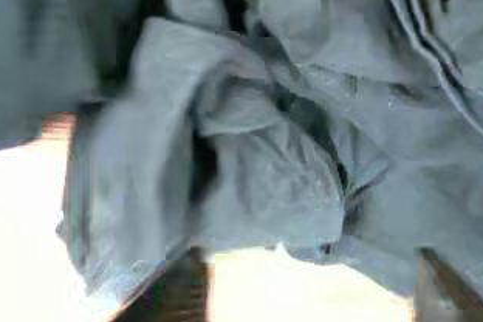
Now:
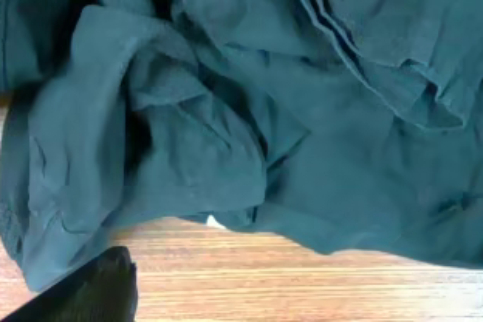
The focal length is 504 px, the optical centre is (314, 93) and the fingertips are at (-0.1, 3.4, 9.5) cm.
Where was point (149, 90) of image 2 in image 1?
[218, 116]
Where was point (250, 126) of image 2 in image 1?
[328, 154]
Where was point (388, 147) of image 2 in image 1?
out of view
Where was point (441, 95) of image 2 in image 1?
out of view
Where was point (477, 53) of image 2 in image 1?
out of view
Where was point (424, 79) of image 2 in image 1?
out of view
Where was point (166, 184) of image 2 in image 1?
[233, 219]
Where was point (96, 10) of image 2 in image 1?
[161, 24]
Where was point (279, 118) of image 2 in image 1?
[362, 144]
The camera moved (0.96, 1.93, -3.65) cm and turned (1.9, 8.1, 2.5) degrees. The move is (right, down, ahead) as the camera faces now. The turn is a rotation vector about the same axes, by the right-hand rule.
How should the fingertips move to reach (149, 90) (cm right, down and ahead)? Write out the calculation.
Match in image 1: (218, 116)
Lens distortion: small
Corrected for the turn = (218, 116) rotated by (-1.9, -8.1, -2.5) degrees = (143, 140)
Disparity in y = 140 - 90 = 50 px
Pixels from centre = 140 - 93 = 47 px
Depth = (focal length * move down - pixels from centre * move ahead) / disparity = (504 * 1.93 - 47 * (-3.65)) / 50 = (972.72 - (-171.55)) / 50 = 1144.27 / 50 = 22.9 cm
Right of the camera = (x - centre x) * depth / focal length = (149 - 314) * 22.9 / 504 = -7.5 cm
Down from the camera = (y - centre y) * depth / focal length = (90 - 93) * 22.9 / 504 = -0.1 cm
Offset = (right, down, depth) - fingertips = (-7.5, -0.1, 22.9) - (-0.1, 3.4, 9.5) = (-7.4, -3.5, 13.4) cm
Would the fingertips close on that exact spot? no
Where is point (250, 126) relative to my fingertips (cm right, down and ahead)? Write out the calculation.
Match in image 1: (328, 154)
Lens distortion: small
Corrected for the turn = (328, 154) rotated by (-1.9, -8.1, -2.5) degrees = (259, 172)
Disparity in y = 172 - 126 = 46 px
Pixels from centre = 172 - 93 = 79 px
Depth = (focal length * move down - pixels from centre * move ahead) / disparity = (504 * 1.93 - 79 * (-3.65)) / 46 = (972.72 - (-288.35)) / 46 = 1261.07 / 46 = 27.4 cm
Right of the camera = (x - centre x) * depth / focal length = (250 - 314) * 27.4 / 504 = -3.5 cm
Down from the camera = (y - centre y) * depth / focal length = (126 - 93) * 27.4 / 504 = 1.8 cm
Offset = (right, down, depth) - fingertips = (-3.5, 1.8, 27.4) - (-0.1, 3.4, 9.5) = (-3.4, -1.6, 17.9) cm
Would the fingertips close on that exact spot? no
